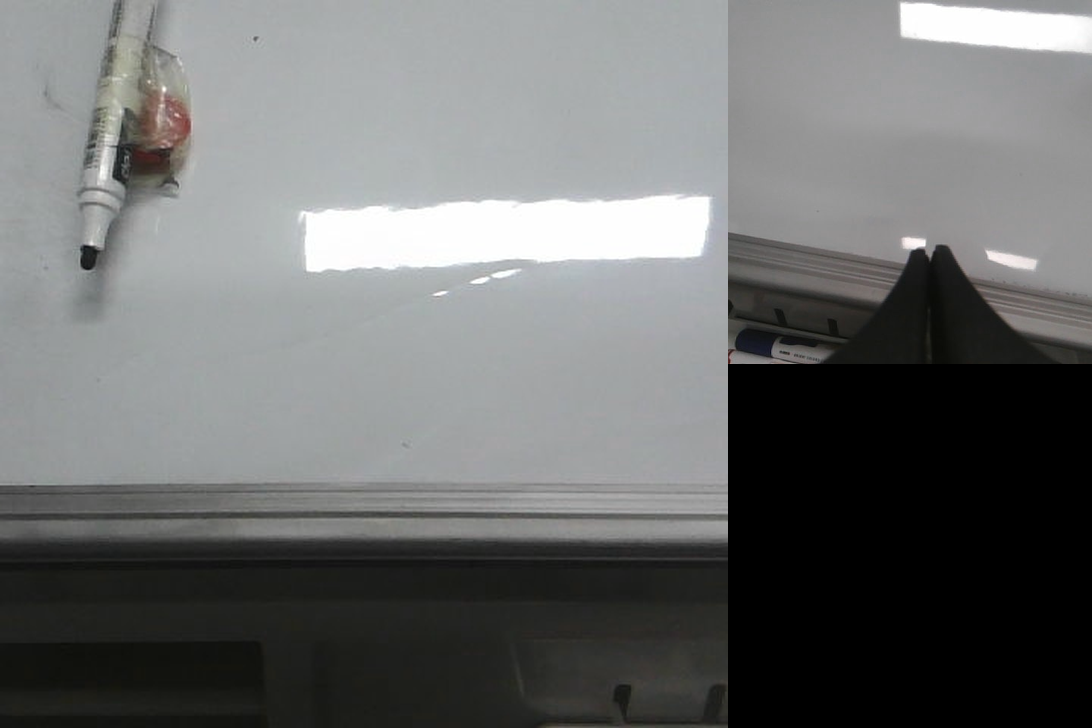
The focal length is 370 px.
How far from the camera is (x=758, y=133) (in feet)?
0.776

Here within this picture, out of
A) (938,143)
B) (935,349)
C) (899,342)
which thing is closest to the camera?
(899,342)

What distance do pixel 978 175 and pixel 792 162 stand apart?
0.379ft

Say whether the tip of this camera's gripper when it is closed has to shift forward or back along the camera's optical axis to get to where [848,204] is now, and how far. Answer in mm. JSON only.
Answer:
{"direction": "forward", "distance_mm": 121}

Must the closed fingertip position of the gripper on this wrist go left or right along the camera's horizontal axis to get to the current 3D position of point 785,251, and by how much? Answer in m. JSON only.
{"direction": "left", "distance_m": 0.089}

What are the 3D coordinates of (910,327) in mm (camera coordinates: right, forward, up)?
(0, 73, -28)

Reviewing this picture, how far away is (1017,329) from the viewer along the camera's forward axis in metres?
0.222

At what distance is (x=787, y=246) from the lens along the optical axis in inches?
9.90

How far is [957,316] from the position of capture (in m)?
0.077

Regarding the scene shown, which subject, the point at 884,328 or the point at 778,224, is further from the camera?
the point at 778,224

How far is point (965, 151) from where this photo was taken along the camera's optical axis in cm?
22.0

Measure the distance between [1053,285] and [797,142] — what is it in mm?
182

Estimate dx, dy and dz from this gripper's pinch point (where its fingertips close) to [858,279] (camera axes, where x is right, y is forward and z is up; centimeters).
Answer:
(-4.1, 12.9, -3.4)

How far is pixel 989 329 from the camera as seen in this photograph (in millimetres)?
72

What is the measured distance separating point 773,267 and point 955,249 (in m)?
0.120

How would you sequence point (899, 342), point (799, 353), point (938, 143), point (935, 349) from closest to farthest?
point (899, 342) → point (935, 349) → point (938, 143) → point (799, 353)

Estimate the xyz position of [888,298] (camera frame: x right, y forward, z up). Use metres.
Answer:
(-0.005, 0.086, -0.027)

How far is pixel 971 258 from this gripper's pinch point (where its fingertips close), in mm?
125

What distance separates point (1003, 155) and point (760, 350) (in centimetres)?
21.0

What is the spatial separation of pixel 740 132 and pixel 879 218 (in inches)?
3.98

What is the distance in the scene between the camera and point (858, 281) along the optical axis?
9.65 inches

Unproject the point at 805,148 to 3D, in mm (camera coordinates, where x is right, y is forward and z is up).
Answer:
(-65, 234, 21)

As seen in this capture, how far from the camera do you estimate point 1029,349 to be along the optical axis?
2.58 inches

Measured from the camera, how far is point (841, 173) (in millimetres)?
234

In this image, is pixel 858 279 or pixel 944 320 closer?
pixel 944 320

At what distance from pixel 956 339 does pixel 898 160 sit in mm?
165

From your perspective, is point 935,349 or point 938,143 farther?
point 938,143
